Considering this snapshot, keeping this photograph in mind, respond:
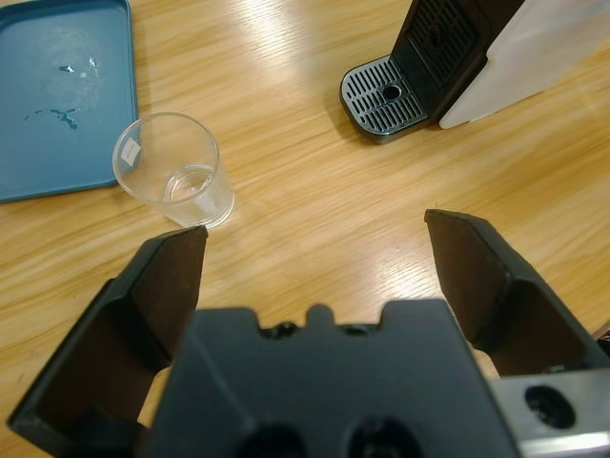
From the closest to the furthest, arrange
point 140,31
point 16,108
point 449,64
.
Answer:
1. point 449,64
2. point 16,108
3. point 140,31

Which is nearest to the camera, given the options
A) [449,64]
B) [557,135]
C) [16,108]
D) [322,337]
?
[322,337]

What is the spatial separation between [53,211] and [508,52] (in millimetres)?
417

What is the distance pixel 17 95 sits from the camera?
0.28 meters

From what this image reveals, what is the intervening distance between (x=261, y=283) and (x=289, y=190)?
0.10 m

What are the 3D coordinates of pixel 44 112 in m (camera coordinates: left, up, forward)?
(0.271, 0.137, 0.279)

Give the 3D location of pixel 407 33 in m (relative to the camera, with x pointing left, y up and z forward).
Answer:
(-0.092, 0.205, 0.270)

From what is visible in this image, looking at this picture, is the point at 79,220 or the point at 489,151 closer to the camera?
the point at 79,220

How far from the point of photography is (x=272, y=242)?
0.922 ft

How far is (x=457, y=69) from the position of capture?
0.24m

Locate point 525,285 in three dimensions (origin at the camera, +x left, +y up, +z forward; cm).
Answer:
(-5.4, -1.0, 7.1)

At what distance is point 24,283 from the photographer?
0.820 feet

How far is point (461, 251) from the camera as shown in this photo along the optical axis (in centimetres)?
9.4

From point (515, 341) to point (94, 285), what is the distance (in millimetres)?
310

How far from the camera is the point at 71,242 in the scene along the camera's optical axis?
10.28 inches

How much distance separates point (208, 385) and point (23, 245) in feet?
1.07

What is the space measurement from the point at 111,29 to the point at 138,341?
1.278ft

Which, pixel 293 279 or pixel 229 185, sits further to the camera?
pixel 293 279

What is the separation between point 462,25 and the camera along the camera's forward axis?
8.56 inches

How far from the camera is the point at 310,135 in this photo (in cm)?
30.8

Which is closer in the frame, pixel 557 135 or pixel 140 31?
pixel 140 31

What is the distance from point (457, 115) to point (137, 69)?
345 mm

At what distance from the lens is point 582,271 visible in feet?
1.02
